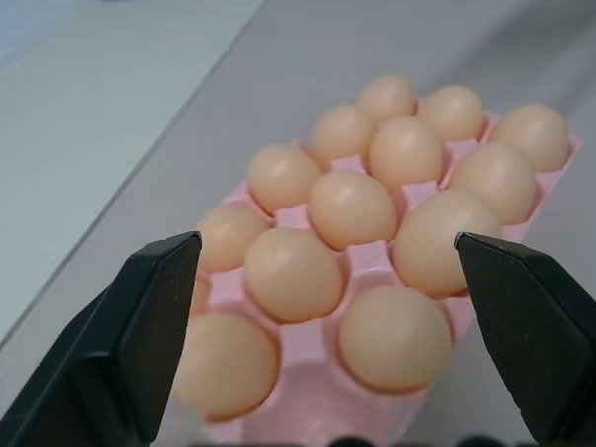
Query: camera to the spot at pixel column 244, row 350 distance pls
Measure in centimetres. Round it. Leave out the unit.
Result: 14
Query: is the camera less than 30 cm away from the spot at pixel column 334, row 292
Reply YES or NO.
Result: YES
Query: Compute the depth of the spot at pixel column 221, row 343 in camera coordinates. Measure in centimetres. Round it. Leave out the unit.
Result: 14
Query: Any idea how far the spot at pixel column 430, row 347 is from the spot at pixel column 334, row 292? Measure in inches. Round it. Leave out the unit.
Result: 2
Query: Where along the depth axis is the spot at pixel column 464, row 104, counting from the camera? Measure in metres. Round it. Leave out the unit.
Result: 0.22
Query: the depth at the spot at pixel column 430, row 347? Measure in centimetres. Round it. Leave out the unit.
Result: 13
